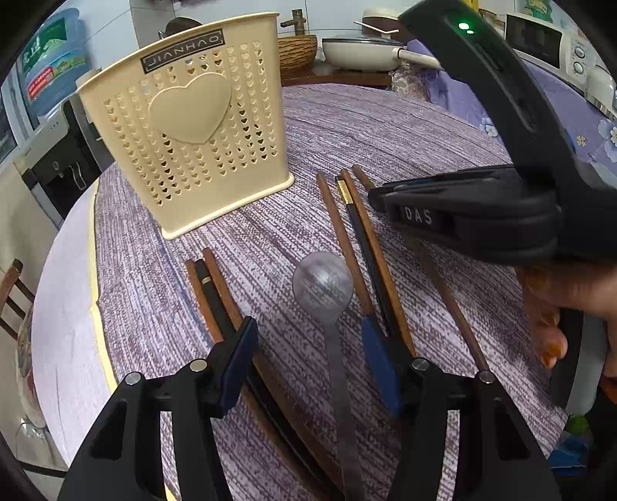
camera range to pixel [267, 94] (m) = 0.14
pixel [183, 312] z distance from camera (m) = 0.14
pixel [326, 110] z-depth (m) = 0.33
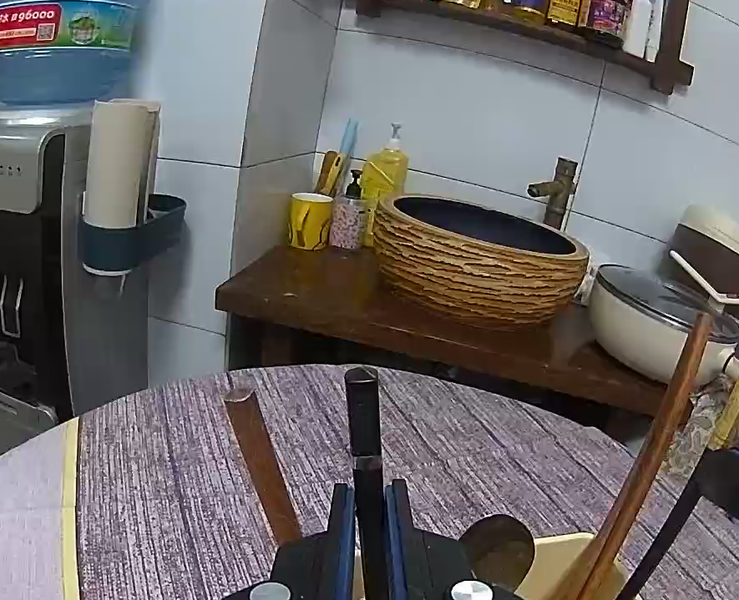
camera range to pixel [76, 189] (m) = 0.60
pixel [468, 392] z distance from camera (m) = 0.61
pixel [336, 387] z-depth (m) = 0.56
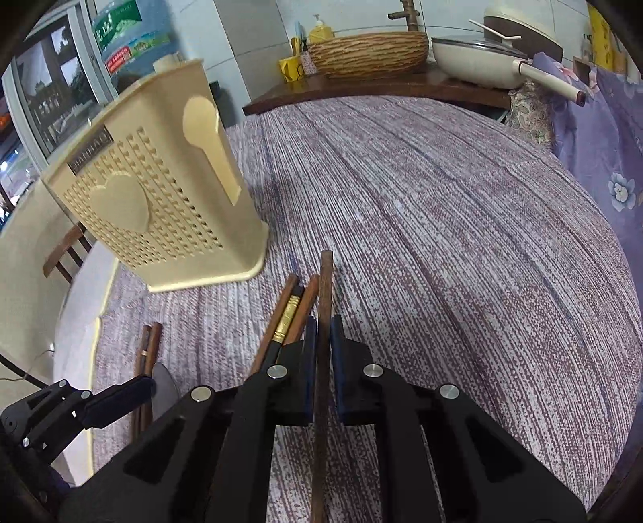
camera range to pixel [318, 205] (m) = 0.22
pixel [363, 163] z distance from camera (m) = 0.25
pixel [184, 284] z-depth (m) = 0.19
